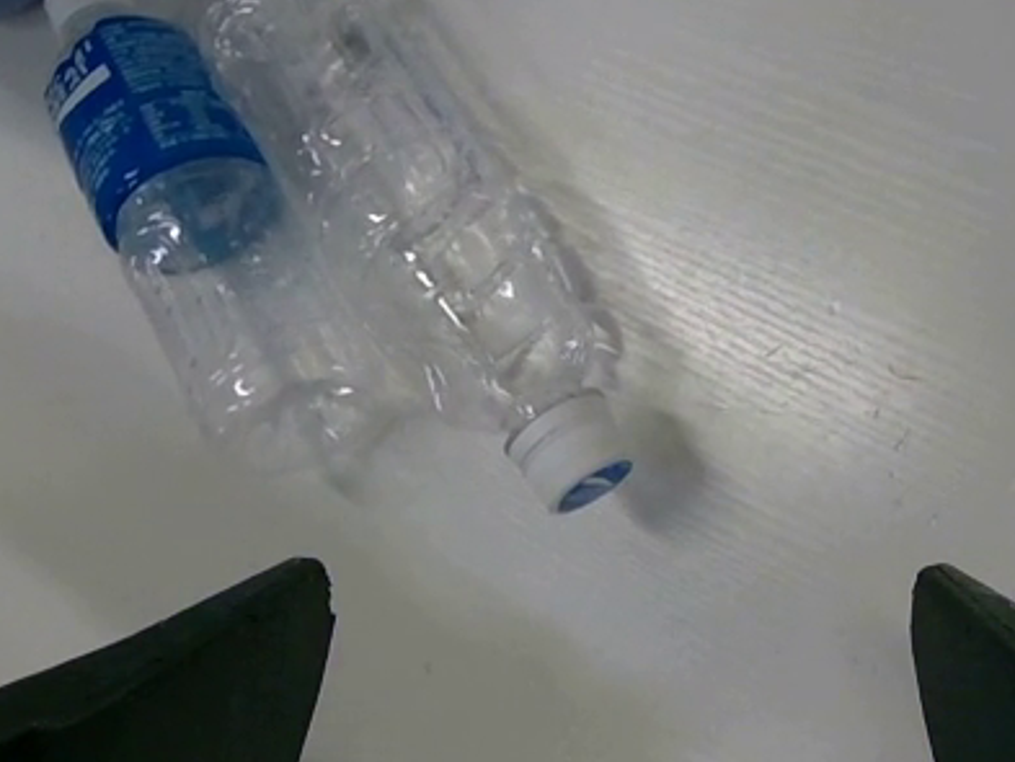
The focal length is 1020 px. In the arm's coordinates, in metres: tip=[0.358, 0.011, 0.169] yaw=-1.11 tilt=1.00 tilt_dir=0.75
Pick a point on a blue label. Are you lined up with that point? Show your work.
Blue label: at (135, 112)
Spot straight below the gripper: (853, 557)
Offset right in the picture ≈ -0.226 m
Offset up in the picture ≈ 0.145 m
Picture right, in the arm's axes = (cos(yaw), sin(yaw)) = (cos(-1.11), sin(-1.11)) = (0.445, -0.896)
Picture up, in the arm's axes = (-sin(yaw), cos(yaw)) = (0.896, 0.445)
Move = offset right × picture right + offset up × picture up = -0.226 × (0.445, -0.896) + 0.145 × (0.896, 0.445) = (0.029, 0.267) m
Goal = tip + move = (0.358, 0.011) + (0.029, 0.267) = (0.387, 0.278) m
Length of the move = √(0.029² + 0.267²) = 0.269 m
Lined up (within 0.02 m)? 0.269 ≥ 0.02, so no
